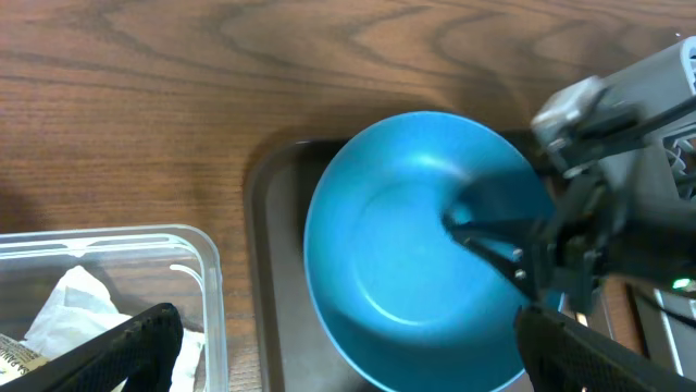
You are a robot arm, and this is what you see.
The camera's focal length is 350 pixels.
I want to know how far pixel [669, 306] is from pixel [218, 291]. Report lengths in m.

0.370

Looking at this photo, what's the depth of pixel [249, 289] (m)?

0.255

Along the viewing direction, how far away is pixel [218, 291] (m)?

0.248

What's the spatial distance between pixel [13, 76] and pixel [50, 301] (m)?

0.160

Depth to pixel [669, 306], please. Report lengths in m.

0.298

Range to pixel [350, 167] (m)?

0.260

